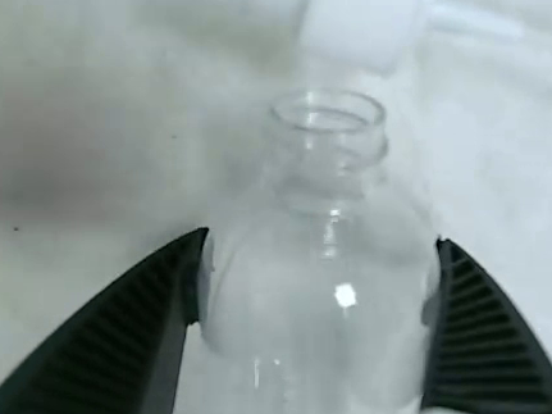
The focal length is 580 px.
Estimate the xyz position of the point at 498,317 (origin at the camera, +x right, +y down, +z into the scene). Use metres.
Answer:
(0.040, 0.020, 0.107)

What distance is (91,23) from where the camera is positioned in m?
0.120

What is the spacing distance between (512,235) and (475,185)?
0.016 meters

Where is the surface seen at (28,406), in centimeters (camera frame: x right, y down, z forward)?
(-3.5, 2.8, 8.2)

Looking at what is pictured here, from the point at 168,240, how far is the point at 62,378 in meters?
0.055

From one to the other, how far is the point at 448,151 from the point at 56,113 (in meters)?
0.087

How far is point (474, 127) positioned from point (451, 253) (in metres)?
0.028

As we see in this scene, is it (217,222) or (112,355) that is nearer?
(112,355)

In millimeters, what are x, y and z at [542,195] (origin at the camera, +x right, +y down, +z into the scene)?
(59, -3, 130)

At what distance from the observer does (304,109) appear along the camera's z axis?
0.126 meters

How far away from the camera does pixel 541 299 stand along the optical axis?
14.1cm

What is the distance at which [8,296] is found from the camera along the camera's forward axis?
0.479 feet

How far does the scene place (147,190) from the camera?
134 millimetres

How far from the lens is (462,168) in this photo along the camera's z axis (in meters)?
0.128

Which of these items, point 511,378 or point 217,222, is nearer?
point 511,378

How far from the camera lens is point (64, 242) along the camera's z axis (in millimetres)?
140

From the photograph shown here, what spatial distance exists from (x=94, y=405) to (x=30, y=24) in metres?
0.080

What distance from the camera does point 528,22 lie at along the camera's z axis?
0.115m

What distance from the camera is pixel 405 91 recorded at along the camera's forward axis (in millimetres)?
122

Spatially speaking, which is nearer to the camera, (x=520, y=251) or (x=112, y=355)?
(x=112, y=355)

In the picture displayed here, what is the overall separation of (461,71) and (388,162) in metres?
0.024
